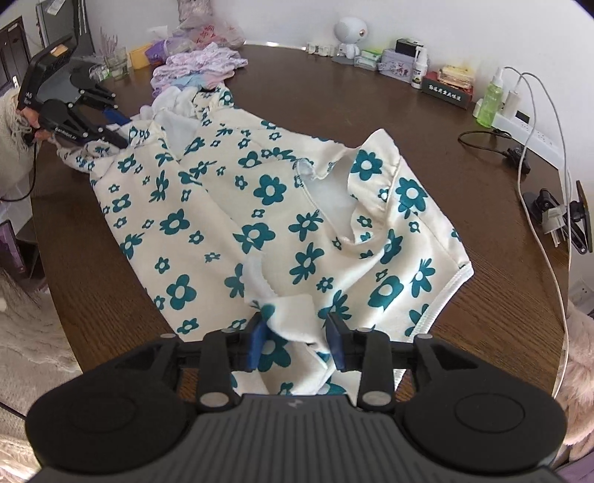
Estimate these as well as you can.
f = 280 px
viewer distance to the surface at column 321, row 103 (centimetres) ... 39.9
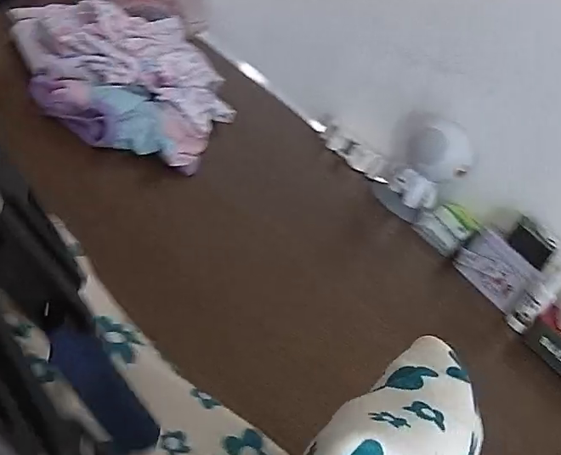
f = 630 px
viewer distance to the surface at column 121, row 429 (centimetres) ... 22.2
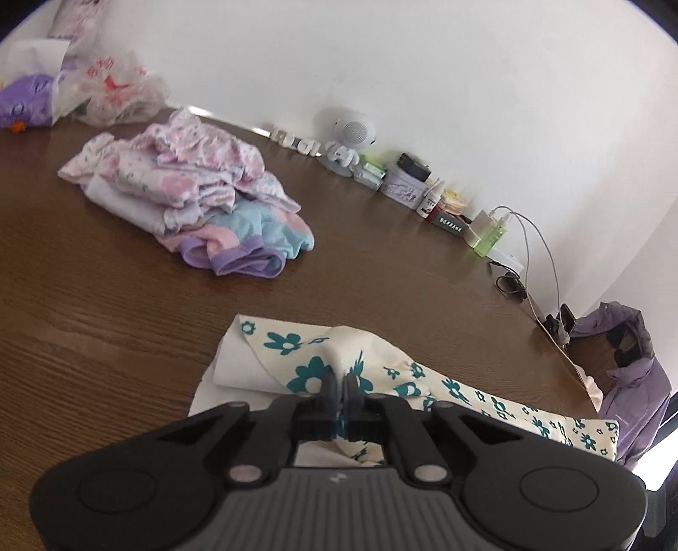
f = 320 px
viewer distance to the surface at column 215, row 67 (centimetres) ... 45.5
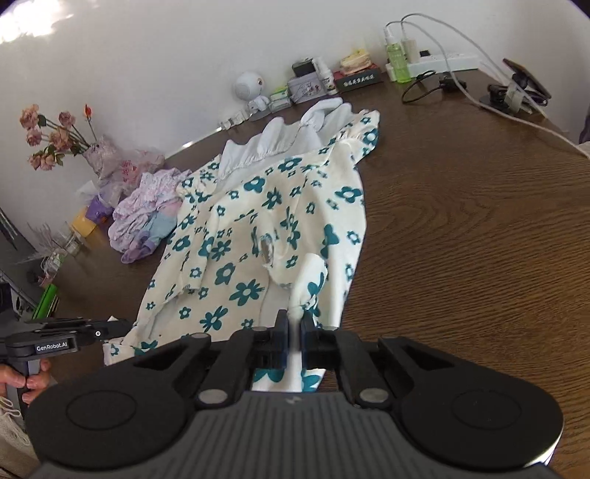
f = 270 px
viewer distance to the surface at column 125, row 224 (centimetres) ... 45.8
